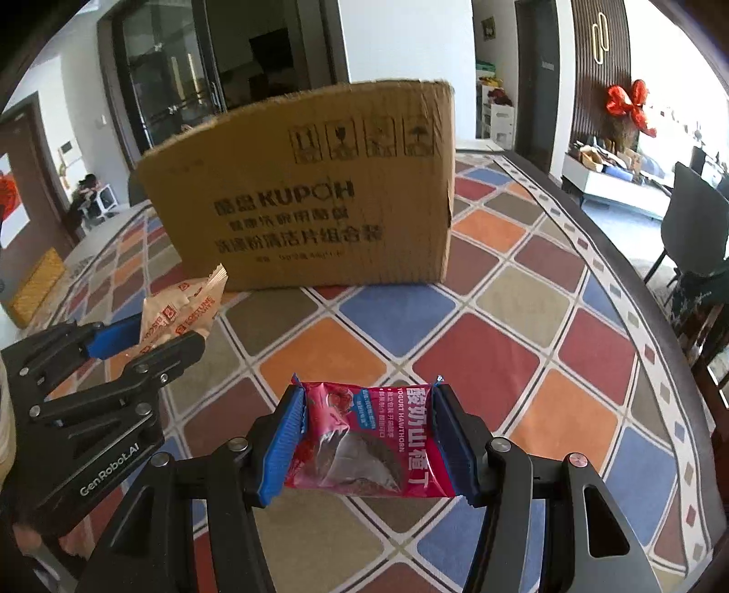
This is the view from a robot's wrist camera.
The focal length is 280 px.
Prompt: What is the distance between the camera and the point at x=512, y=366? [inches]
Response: 6.5in

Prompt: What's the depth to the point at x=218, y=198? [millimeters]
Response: 167mm

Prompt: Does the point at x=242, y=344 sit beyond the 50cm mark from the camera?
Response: No

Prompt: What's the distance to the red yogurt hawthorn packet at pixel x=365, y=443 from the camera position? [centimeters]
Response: 10.4cm

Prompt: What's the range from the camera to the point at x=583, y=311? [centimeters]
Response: 18.6cm

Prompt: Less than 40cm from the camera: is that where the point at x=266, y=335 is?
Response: Yes

